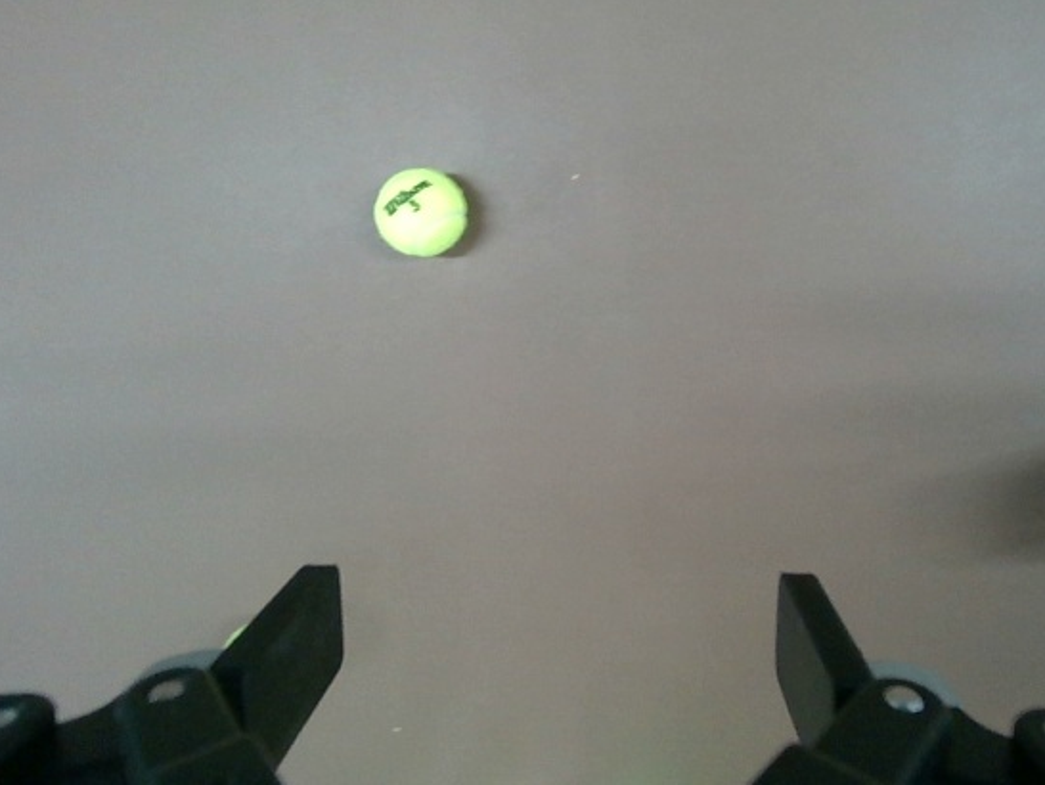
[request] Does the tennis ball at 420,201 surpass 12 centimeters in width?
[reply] Nope.
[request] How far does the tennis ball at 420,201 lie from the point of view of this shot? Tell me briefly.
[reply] Somewhere near 55 centimeters.
